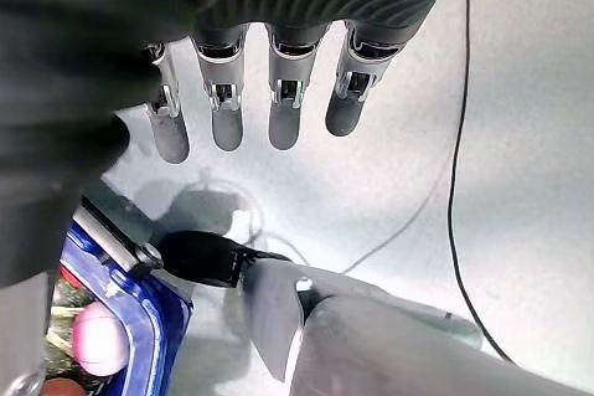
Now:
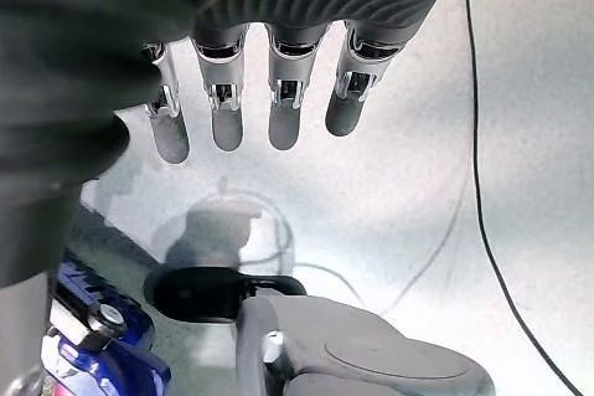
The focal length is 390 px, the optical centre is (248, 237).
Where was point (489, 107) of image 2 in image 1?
[479, 110]
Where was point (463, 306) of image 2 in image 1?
[439, 291]
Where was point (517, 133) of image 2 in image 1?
[502, 136]
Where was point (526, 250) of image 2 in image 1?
[500, 244]
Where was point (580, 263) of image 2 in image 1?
[548, 260]
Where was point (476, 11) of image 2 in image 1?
[476, 19]
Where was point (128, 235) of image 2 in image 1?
[136, 204]
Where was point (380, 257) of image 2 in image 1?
[367, 242]
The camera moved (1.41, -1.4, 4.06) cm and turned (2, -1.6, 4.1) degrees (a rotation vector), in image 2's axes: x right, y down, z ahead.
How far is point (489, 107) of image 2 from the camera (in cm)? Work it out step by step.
In image 1: (479, 110)
Lens distortion: small
Without the rotation = (479, 110) rotated by (-2, 1.6, -4.1) degrees = (482, 106)
Parallax in x = 482 − 489 = -7 px, too small to triangulate
Estimated depth ≈ 54.4 cm
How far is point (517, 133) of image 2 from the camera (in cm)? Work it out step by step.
In image 1: (502, 136)
Lens distortion: small
Without the rotation = (502, 136) rotated by (-2, 1.6, -4.1) degrees = (508, 130)
Parallax in x = 508 − 517 = -9 px, too small to triangulate
Estimated depth ≈ 54.7 cm
